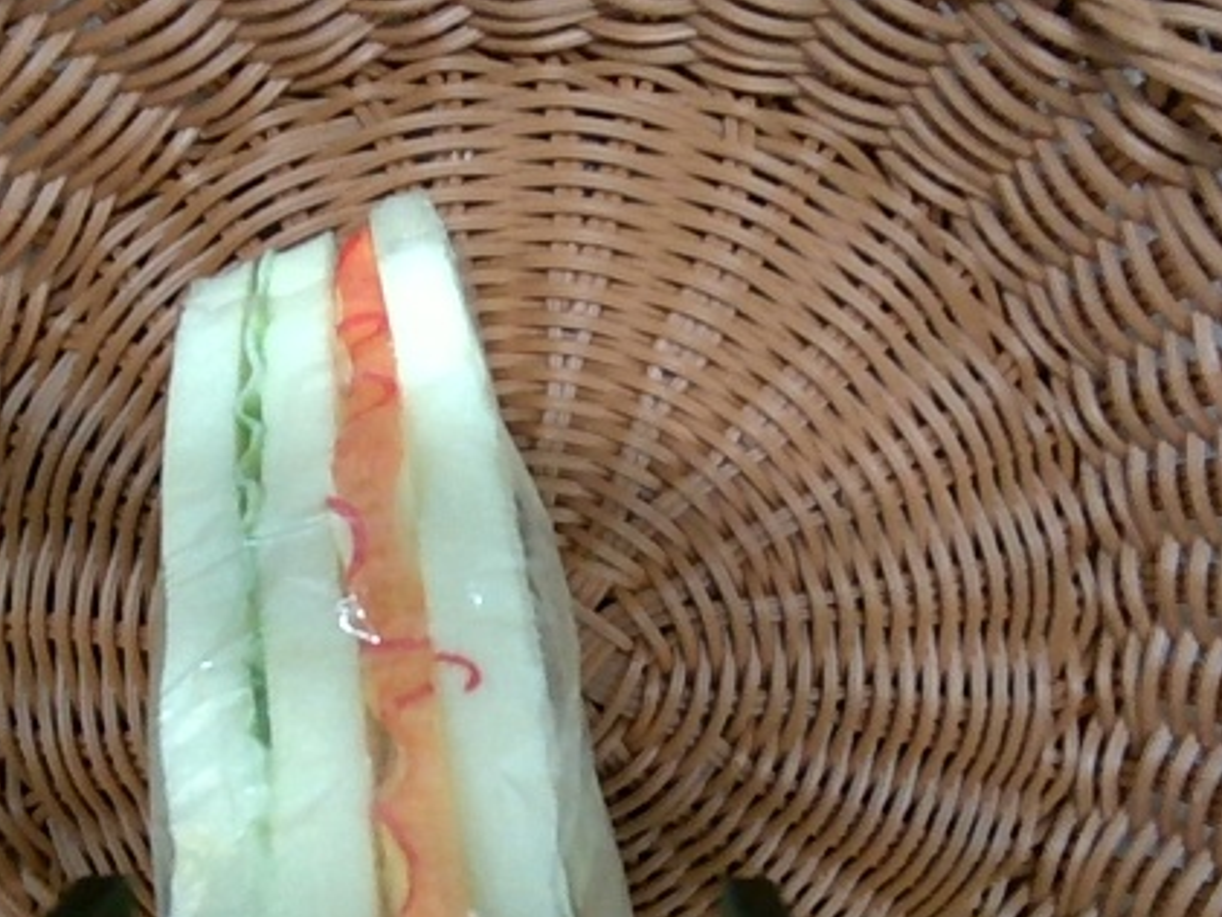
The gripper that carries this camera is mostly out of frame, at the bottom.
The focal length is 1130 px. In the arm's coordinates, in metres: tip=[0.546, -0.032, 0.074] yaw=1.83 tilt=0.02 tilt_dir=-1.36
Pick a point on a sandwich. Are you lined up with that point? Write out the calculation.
Sandwich: at (378, 793)
Spot straight below the gripper: (435, 909)
Error right in the picture ~ -0.002 m
Error up in the picture ~ 0.030 m
Picture right, in the arm's axes = (cos(yaw), sin(yaw)) = (cos(1.83), sin(1.83)) = (-0.256, 0.967)
Picture up, in the arm's axes = (-sin(yaw), cos(yaw)) = (-0.967, -0.256)
Move = error right * picture right + error up * picture up = -0.002 * (-0.256, 0.967) + 0.030 * (-0.967, -0.256) = (-0.028, -0.010) m
Goal = tip + move = (0.546, -0.032) + (-0.028, -0.010) = (0.518, -0.042) m
Length of the move = sqrt((-0.028)**2 + (-0.010)**2) = 0.030 m
Lined up (within 0.02 m)? 0.030 >= 0.02, so no
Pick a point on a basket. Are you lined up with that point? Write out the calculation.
Basket: at (979, 506)
Spot straight below the gripper: (435, 909)
Error right in the picture ~ 0.099 m
Error up in the picture ~ 0.050 m
Picture right, in the arm's axes = (cos(yaw), sin(yaw)) = (cos(1.83), sin(1.83)) = (-0.256, 0.967)
Picture up, in the arm's axes = (-sin(yaw), cos(yaw)) = (-0.967, -0.256)
Move = error right * picture right + error up * picture up = 0.099 * (-0.256, 0.967) + 0.050 * (-0.967, -0.256) = (-0.074, 0.083) m
Goal = tip + move = (0.546, -0.032) + (-0.074, 0.083) = (0.472, 0.051) m
Length of the move = sqrt((-0.074)**2 + 0.083**2) = 0.111 m
Lined up (within 0.02 m)? 0.111 >= 0.02, so no
